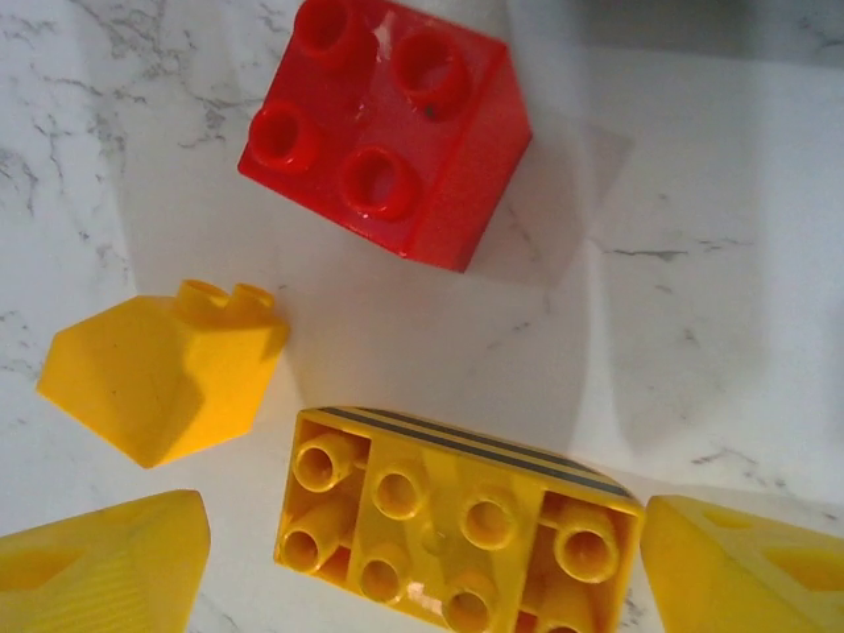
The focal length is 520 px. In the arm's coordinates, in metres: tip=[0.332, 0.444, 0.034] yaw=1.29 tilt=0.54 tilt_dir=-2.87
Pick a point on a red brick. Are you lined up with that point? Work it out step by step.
Red brick: at (389, 125)
Going straight down, the gripper lands at: (425, 521)
Offset right in the image: about 0.003 m
Offset up in the image: about 0.061 m
Image right, in the arm's axes = (cos(yaw), sin(yaw)) = (cos(1.29), sin(1.29)) = (0.277, 0.961)
Image up, in the arm's axes = (-sin(yaw), cos(yaw)) = (-0.961, 0.277)
Move = offset right * image right + offset up * image up = 0.003 * (0.277, 0.961) + 0.061 * (-0.961, 0.277) = (-0.058, 0.020) m
Target = tip + move = (0.332, 0.444) + (-0.058, 0.020) = (0.274, 0.464) m
Length of the move = sqrt((-0.058)^2 + 0.020^2) = 0.061 m
Lined up (within 0.02 m)? 0.061 >= 0.02, so no
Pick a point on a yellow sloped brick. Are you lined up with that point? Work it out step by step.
Yellow sloped brick: at (158, 376)
Going straight down, the gripper lands at: (425, 521)
Offset right in the image: about -0.045 m
Offset up in the image: about 0.026 m
Image right, in the arm's axes = (cos(yaw), sin(yaw)) = (cos(1.29), sin(1.29)) = (0.277, 0.961)
Image up, in the arm's axes = (-sin(yaw), cos(yaw)) = (-0.961, 0.277)
Move = offset right * image right + offset up * image up = -0.045 * (0.277, 0.961) + 0.026 * (-0.961, 0.277) = (-0.037, -0.036) m
Target = tip + move = (0.332, 0.444) + (-0.037, -0.036) = (0.295, 0.408) m
Length of the move = sqrt((-0.037)^2 + (-0.036)^2) = 0.052 m
Lined up (within 0.02 m)? 0.052 >= 0.02, so no
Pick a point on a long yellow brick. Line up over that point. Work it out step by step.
Long yellow brick: at (455, 521)
Going straight down, the gripper lands at: (425, 521)
Offset right in the image: about 0.006 m
Offset up in the image: about 0.001 m
Image right, in the arm's axes = (cos(yaw), sin(yaw)) = (cos(1.29), sin(1.29)) = (0.277, 0.961)
Image up, in the arm's axes = (-sin(yaw), cos(yaw)) = (-0.961, 0.277)
Move = offset right * image right + offset up * image up = 0.006 * (0.277, 0.961) + 0.001 * (-0.961, 0.277) = (0.001, 0.006) m
Target = tip + move = (0.332, 0.444) + (0.001, 0.006) = (0.333, 0.450) m
Length of the move = sqrt(0.001^2 + 0.006^2) = 0.006 m
Lined up before moving (within 0.02 m)? 0.006 < 0.02, so yes
